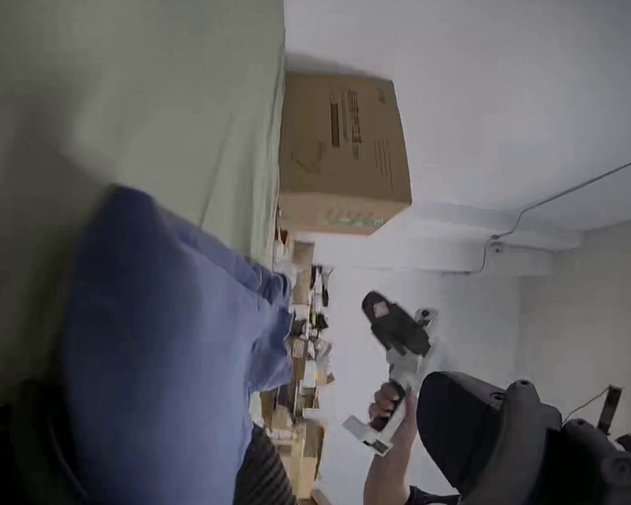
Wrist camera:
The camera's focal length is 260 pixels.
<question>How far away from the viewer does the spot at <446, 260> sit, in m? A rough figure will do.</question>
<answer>It's 3.36 m away.</answer>
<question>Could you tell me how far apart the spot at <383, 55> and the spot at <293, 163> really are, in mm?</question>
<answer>I get 616 mm.</answer>
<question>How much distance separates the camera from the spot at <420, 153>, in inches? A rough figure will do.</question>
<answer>That's 62 in.</answer>
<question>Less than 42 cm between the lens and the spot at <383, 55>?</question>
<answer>no</answer>
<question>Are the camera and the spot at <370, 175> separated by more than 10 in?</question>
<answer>yes</answer>
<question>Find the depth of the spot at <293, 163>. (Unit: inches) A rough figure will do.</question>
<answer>I'd estimate 34 in.</answer>
